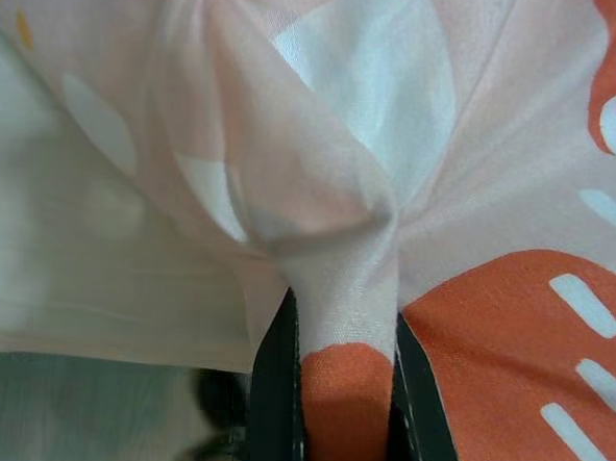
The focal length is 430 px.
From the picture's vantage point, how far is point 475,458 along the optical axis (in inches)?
3.91

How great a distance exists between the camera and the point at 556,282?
4.33 inches

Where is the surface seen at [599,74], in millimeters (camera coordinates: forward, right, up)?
(118, 81, 43)

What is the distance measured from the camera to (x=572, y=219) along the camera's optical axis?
11.4cm

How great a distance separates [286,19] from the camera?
0.304ft

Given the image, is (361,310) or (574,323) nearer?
(361,310)

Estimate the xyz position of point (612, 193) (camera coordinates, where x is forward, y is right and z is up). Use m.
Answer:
(0.117, 0.084, 0.010)

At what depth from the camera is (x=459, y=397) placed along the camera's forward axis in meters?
0.104

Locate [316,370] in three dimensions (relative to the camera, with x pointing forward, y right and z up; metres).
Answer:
(0.066, 0.001, -0.022)

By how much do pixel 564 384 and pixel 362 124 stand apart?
81 mm

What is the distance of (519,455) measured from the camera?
0.329 ft

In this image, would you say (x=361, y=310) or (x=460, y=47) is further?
(x=460, y=47)

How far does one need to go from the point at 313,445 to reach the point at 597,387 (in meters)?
0.083

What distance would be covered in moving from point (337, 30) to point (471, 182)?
5.1 cm

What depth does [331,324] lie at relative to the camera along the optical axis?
6.8cm

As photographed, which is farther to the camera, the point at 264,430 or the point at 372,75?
the point at 372,75

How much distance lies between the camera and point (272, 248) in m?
0.082

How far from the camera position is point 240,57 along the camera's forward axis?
3.14 inches

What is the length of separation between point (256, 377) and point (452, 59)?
85 mm

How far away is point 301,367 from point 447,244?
0.060 meters

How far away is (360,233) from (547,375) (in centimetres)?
7.3
